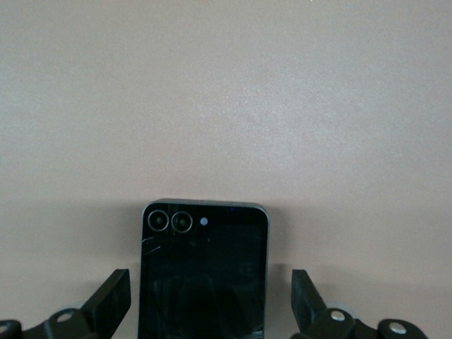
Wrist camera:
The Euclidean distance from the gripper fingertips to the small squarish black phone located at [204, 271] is 2 centimeters.
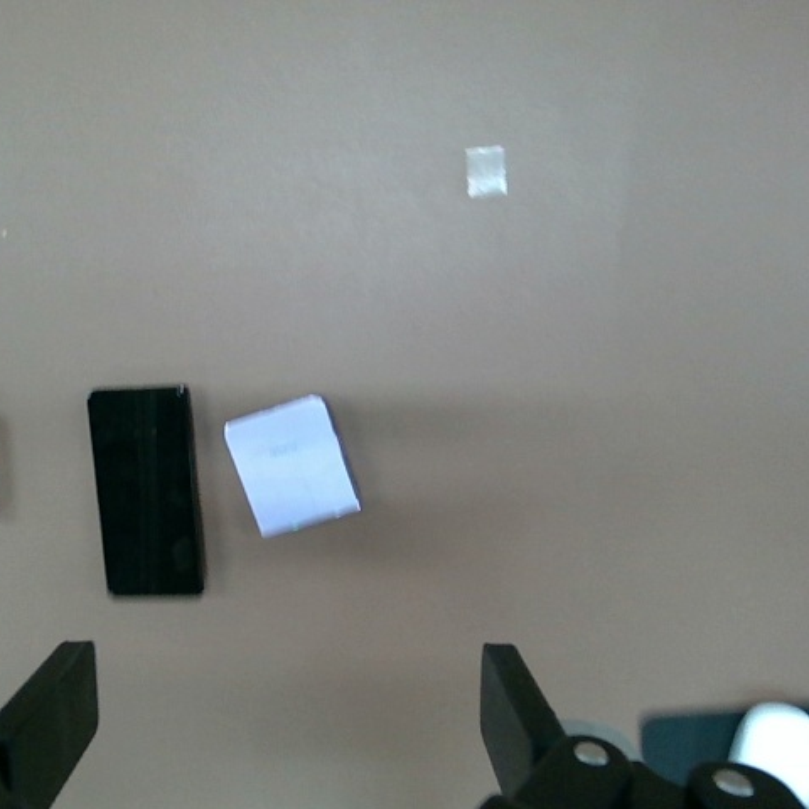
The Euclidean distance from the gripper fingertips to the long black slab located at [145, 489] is 32 centimeters.
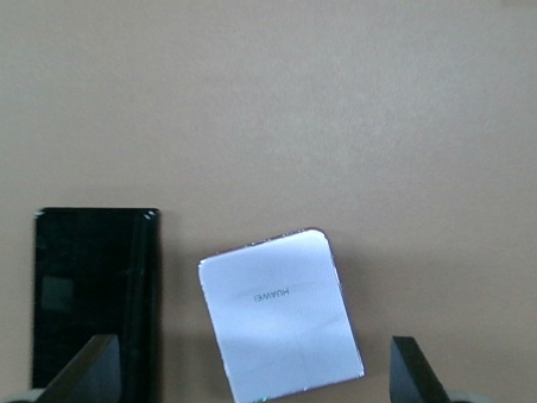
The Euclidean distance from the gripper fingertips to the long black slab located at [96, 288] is 13 centimeters.
